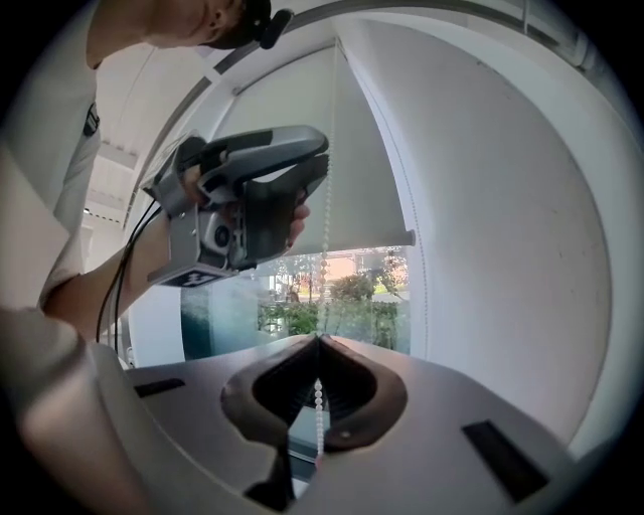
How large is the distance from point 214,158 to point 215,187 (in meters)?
0.022

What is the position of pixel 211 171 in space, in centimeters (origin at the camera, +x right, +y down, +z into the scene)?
(-8.0, -6.3, 8.7)

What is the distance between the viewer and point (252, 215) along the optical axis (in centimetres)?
12.5

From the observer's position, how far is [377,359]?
68mm

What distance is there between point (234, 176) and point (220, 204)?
0.025 metres

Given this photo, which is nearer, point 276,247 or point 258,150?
point 258,150

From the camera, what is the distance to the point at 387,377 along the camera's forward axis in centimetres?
5.4

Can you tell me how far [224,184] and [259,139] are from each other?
1.66 inches

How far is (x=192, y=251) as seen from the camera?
0.086 metres

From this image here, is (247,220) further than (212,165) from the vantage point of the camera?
Yes

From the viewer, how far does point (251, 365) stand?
61mm

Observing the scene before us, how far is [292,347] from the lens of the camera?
0.274ft

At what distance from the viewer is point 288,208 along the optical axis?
5.17 inches

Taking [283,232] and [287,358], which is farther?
[283,232]

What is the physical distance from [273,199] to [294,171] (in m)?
0.033

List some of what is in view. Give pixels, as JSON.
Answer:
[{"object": "window", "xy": [332, 303]}, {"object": "roller blind", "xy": [353, 152]}]

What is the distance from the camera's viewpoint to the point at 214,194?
97 mm

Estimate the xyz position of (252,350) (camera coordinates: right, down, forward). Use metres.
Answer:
(-0.041, 0.053, 0.075)
